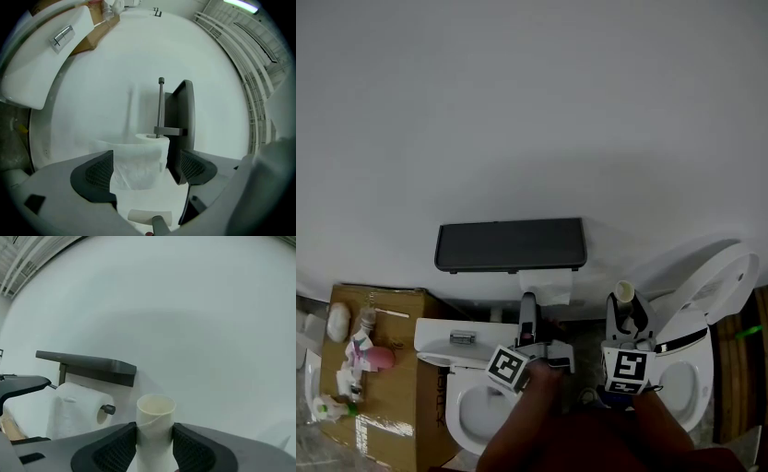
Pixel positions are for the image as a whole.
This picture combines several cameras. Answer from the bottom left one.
Query: The empty cardboard tube at column 154, row 436 is how far from point column 103, row 282? Give it in cm. Roughly is fine. Number only.
Result: 50
Query: What's the as-the-crow-flies distance from the holder at column 90, row 365 to point column 244, row 358? Give it in cm. Roughly is fine. Number only.
Result: 33
Query: Tell me the distance from the viewpoint to the empty cardboard tube at column 154, row 436. Give it in cm. Roughly is fine. Number only.
Result: 9
Query: If I drew a straight line from point column 145, row 336 to point column 176, row 337, how long would it be? Give it in cm. Roughly is fine. Number only.
Result: 8
Query: Is it more than 30 cm from the camera to the holder at column 90, row 365?
Result: no
Query: Find the distance between point column 77, row 300 and point column 109, row 334. Give it in cm. Roughly is fine. Number only.
Result: 27
